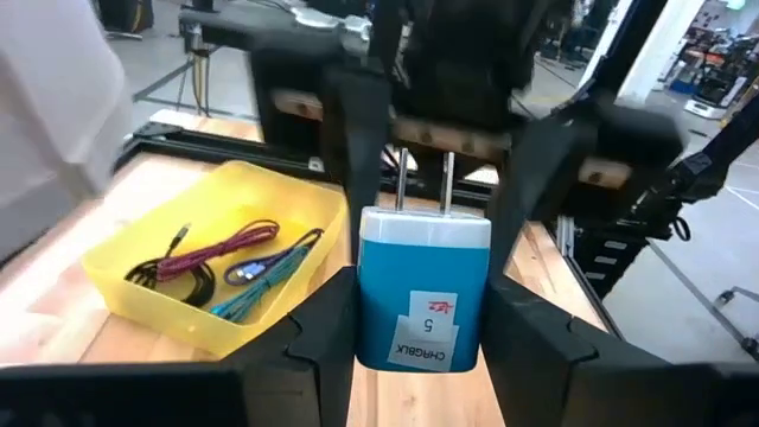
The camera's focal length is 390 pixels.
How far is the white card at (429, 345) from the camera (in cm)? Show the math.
True size ≈ 1.4 cm
Edge pixels: (394, 338), (453, 350)
Size in pixels = sqrt((453 - 394)^2 + (350 - 338)^2) = 60 px
Depth = focal length * true size / size in pixels = 390 * 1.4 / 60 = 9.1 cm
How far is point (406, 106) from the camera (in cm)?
18.2
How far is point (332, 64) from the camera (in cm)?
16.3
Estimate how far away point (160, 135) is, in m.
0.662
